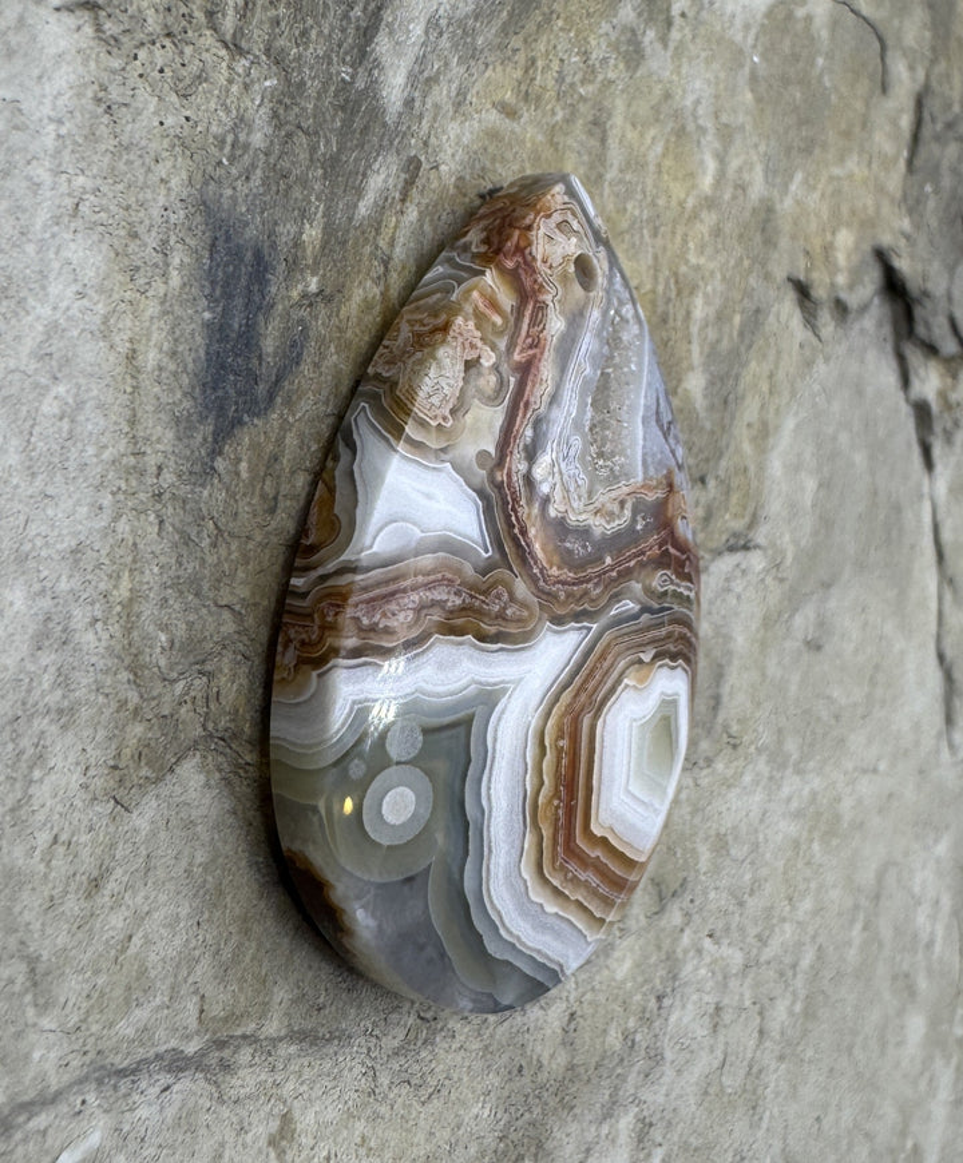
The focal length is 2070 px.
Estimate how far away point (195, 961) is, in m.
0.115
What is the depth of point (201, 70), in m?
0.110
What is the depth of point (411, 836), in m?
0.114
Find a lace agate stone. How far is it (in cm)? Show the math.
Pixel: (492, 623)
Endpoints: (446, 1004), (546, 175)
Apparent span = √((546 − 446)² + (1004 − 175)²) = 835 px
Actual span ≈ 4.7 cm
Distance from the camera = focal length × actual span / apparent span = 2070 × 4.7 / 835 = 11.7 cm
